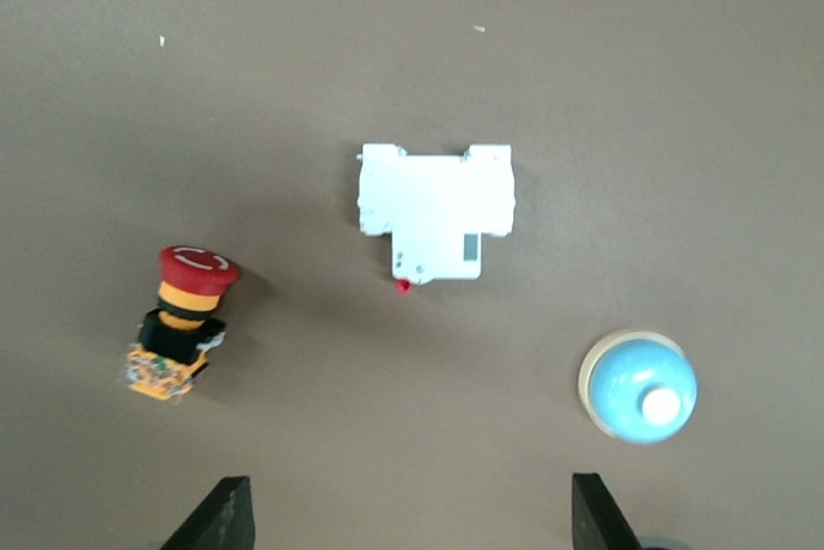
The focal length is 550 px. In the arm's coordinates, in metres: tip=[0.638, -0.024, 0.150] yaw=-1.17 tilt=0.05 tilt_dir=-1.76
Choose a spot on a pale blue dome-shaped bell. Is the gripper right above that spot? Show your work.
Pale blue dome-shaped bell: at (636, 376)
Where the gripper would land: (415, 351)
Gap right in the picture ~ 0.119 m
Gap up in the picture ~ -0.009 m
Picture right, in the arm's axes = (cos(yaw), sin(yaw)) = (cos(-1.17), sin(-1.17)) = (0.390, -0.921)
Picture up, in the arm's axes = (-sin(yaw), cos(yaw)) = (0.921, 0.390)
Move = gap right * picture right + gap up * picture up = 0.119 * (0.390, -0.921) + (-0.009) * (0.921, 0.390) = (0.038, -0.113) m
New position = tip + move = (0.638, -0.024) + (0.038, -0.113) = (0.676, -0.137) m
Length of the move = sqrt(0.038**2 + (-0.113)**2) = 0.119 m
Lined up (within 0.02 m)? 0.119 >= 0.02, so no
